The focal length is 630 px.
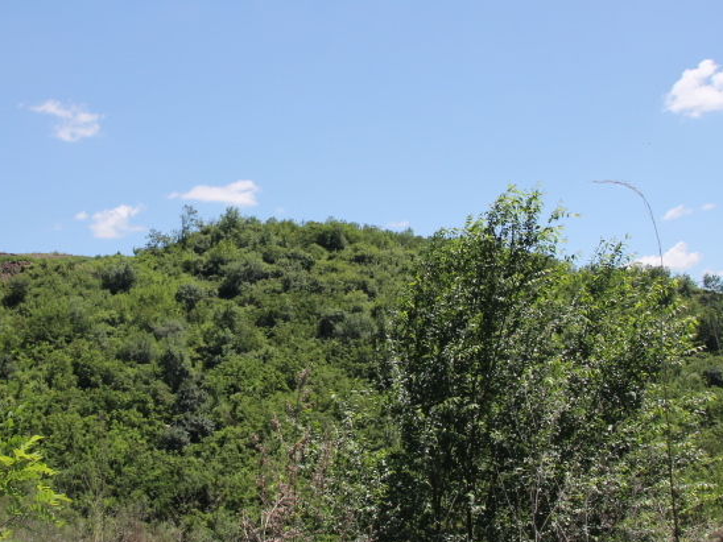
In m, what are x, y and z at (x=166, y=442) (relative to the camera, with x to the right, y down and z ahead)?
(-5.45, 4.80, 16.99)

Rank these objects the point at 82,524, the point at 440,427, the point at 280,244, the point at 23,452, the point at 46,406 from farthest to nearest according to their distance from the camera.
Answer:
the point at 280,244 → the point at 46,406 → the point at 440,427 → the point at 82,524 → the point at 23,452

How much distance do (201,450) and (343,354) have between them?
20.4 ft

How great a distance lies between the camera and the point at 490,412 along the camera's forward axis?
29.3 feet

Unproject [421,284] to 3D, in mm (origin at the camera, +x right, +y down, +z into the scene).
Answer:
(878, 206, 10406)

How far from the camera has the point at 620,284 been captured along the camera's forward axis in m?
11.2

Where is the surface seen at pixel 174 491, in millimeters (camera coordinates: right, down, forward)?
(-4533, 5326, 14801)

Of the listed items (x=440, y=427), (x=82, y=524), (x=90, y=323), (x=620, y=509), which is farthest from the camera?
(x=90, y=323)

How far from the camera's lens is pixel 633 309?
34.5 ft

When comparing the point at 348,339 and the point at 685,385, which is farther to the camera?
the point at 348,339

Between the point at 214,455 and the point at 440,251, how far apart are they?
9.46m

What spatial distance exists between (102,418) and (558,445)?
44.4 ft

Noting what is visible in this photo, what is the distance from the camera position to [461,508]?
8.61 m

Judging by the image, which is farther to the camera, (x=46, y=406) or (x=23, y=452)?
(x=46, y=406)

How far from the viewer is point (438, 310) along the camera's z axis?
987 centimetres

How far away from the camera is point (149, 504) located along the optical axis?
1404cm

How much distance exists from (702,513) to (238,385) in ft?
46.4

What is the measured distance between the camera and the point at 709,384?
1908cm

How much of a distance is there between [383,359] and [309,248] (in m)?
21.8

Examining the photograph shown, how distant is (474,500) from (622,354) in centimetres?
291

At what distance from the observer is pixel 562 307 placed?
9.62 metres

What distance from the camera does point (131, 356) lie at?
2077 cm

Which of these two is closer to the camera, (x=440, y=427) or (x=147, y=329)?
(x=440, y=427)
